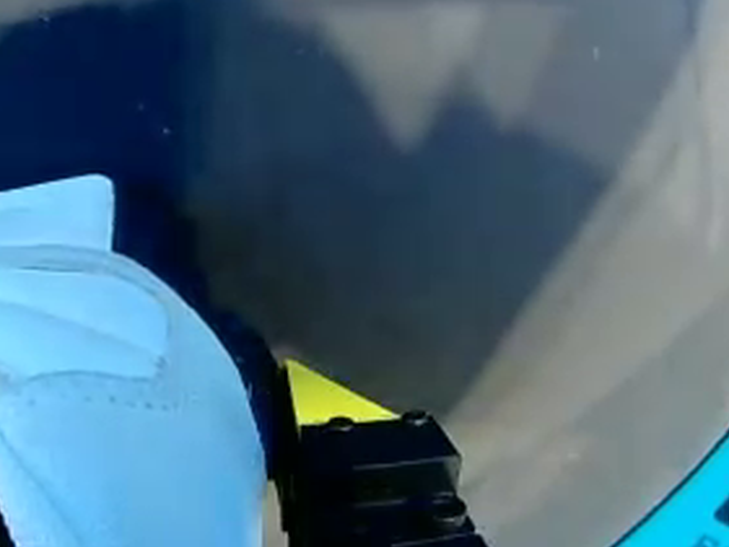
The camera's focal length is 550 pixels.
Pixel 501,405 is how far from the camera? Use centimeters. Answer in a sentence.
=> It's 21.9 centimeters away.
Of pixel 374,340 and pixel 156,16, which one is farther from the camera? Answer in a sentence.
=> It would be pixel 374,340.
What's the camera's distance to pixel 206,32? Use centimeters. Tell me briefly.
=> Close to 13.6 centimeters.
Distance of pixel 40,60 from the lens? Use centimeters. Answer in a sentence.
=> I'd say 11.8 centimeters.
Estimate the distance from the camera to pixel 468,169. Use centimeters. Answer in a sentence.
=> It's about 18.5 centimeters away.
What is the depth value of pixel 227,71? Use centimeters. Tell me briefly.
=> About 14.1 centimeters from the camera.
